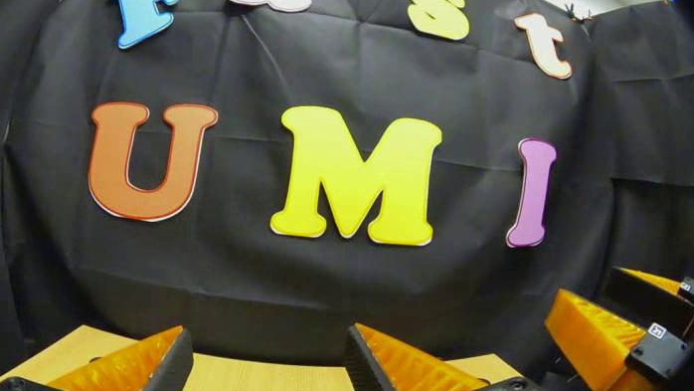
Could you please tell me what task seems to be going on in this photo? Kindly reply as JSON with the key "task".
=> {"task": "unclear; the gripper is open and holding nothing, facing a backdrop with letters on it"}
Estimate depth: the spot at pixel [354, 31]. A rough figure will do.
=> ~26 inches.
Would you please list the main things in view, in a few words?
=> Colourful letters, dark cloth backdrop, wooden surface, orange gripper fingers
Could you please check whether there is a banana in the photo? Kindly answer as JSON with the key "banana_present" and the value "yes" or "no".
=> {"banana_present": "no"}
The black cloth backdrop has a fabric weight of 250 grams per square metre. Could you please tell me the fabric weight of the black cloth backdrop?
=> 250 grams per square metre
